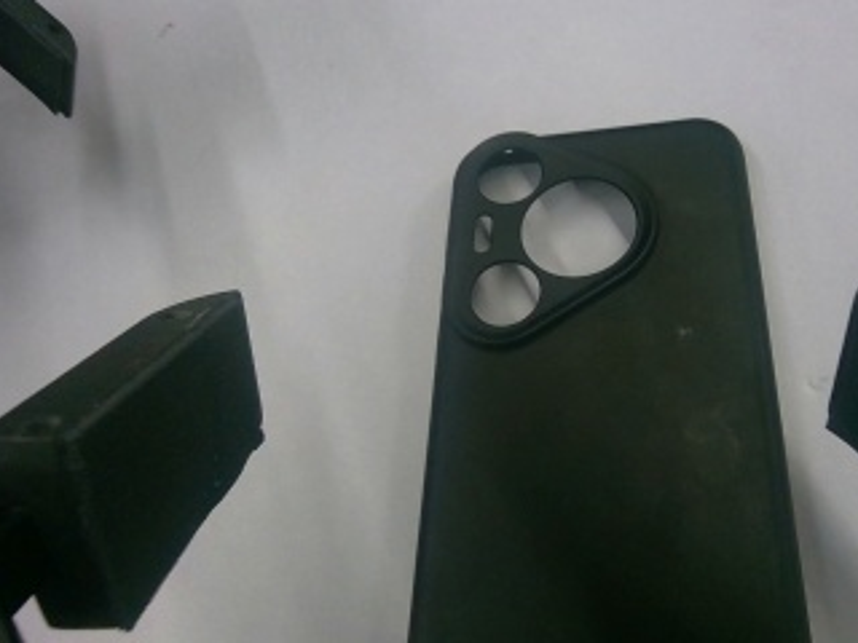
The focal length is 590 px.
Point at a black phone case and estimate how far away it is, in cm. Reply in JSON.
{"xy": [609, 534], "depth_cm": 11.7}
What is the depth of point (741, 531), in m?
0.11
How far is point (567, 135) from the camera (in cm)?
16.1
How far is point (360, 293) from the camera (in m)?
0.17
